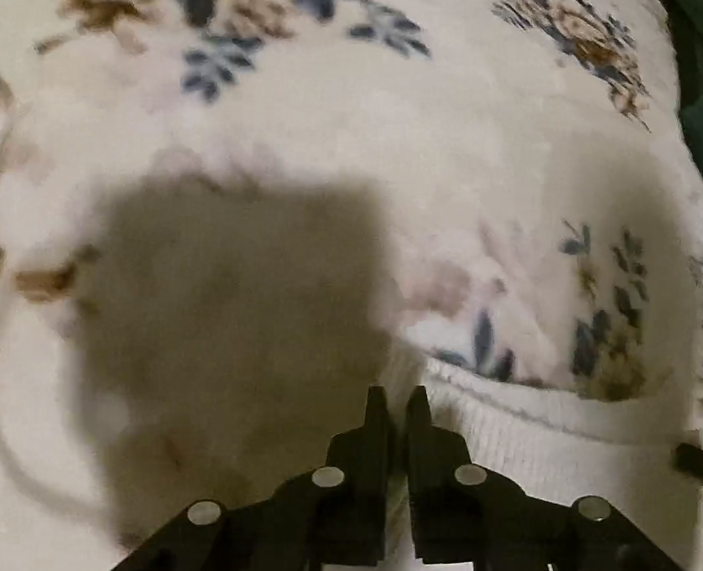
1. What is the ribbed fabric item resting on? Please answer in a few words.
A floral-patterned cloth
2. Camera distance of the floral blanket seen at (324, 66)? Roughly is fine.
6 in
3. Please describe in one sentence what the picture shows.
A black two-fingered gripper is positioned over a white ribbed fabric item lying on a cream cloth printed with flowers and leaves.
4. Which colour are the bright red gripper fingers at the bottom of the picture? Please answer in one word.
Black
